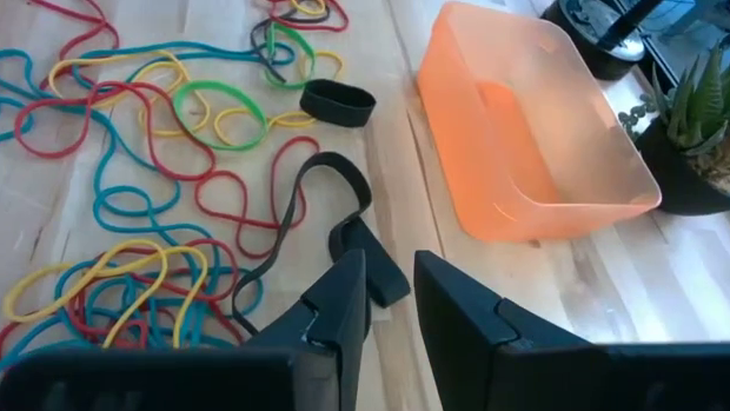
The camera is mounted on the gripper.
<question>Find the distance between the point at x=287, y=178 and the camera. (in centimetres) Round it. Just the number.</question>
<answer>25</answer>
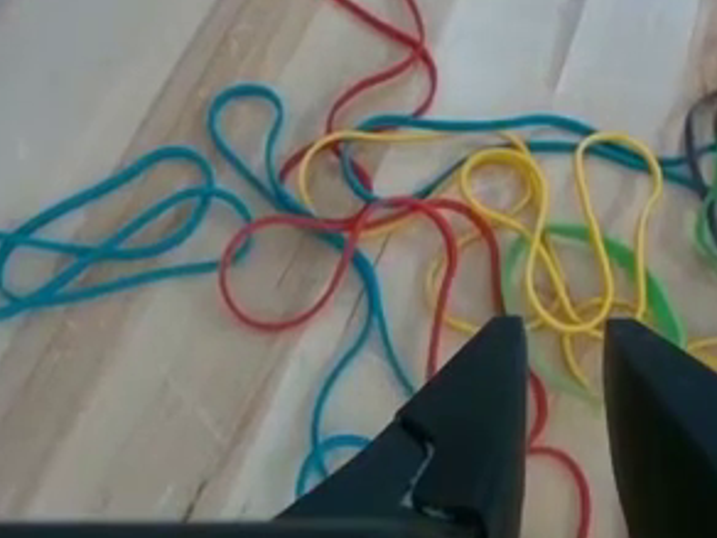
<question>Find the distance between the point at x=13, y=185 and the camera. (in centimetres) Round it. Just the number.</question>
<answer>26</answer>
